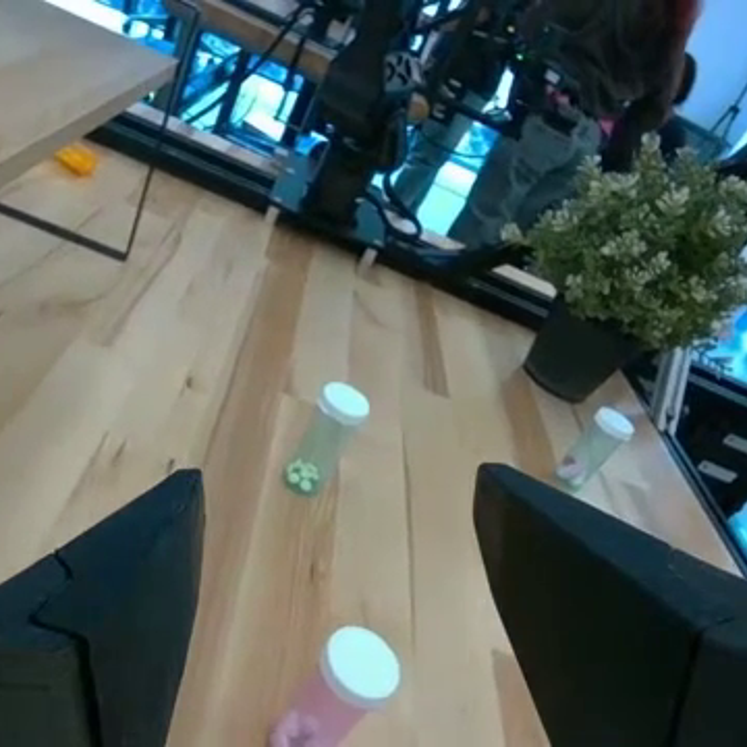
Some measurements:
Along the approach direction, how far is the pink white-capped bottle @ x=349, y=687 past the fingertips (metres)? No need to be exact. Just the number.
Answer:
0.07
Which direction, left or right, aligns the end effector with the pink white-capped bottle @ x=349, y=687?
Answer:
right
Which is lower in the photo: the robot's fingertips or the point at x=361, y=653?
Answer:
the point at x=361, y=653
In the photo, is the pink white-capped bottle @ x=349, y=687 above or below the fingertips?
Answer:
below
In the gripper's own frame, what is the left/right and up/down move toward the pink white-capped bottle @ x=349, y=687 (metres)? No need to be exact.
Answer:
right 0.01; down 0.11
